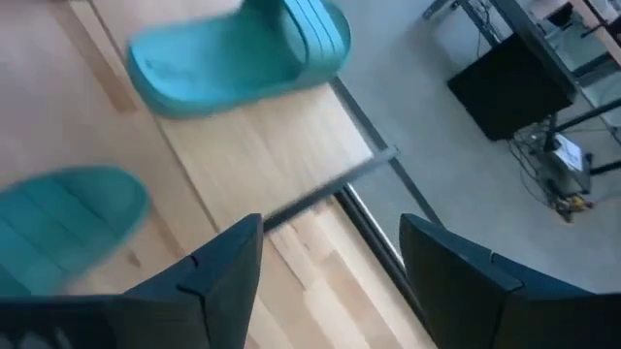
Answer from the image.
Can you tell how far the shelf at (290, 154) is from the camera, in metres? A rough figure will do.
0.31
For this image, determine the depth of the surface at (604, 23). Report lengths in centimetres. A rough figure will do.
204
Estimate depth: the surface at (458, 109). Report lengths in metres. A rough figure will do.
2.38
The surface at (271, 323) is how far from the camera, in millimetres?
384
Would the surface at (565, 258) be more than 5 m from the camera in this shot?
no
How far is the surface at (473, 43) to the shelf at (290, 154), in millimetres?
3258
